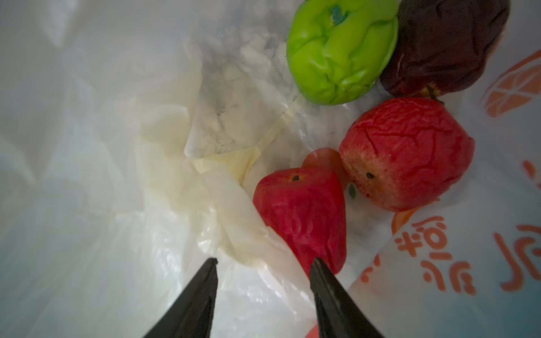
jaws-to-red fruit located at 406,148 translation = 8 cm to the right, 5 cm up and 4 cm forward
